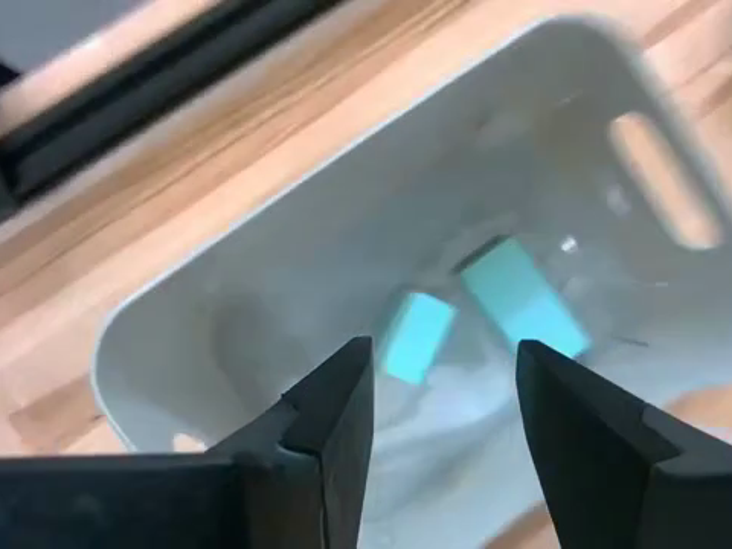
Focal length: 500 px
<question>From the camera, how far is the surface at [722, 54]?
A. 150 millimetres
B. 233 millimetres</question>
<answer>B.</answer>
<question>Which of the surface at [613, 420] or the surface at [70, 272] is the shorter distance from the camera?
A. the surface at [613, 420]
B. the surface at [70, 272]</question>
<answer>A.</answer>
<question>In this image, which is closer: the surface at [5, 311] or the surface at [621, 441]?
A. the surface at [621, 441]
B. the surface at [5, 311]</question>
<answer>A.</answer>
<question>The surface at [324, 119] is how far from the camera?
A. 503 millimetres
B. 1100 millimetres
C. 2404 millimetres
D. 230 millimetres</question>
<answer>D.</answer>
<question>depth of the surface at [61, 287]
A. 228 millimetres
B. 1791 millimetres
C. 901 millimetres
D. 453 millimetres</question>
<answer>A.</answer>
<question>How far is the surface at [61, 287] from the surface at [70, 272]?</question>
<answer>8 millimetres</answer>
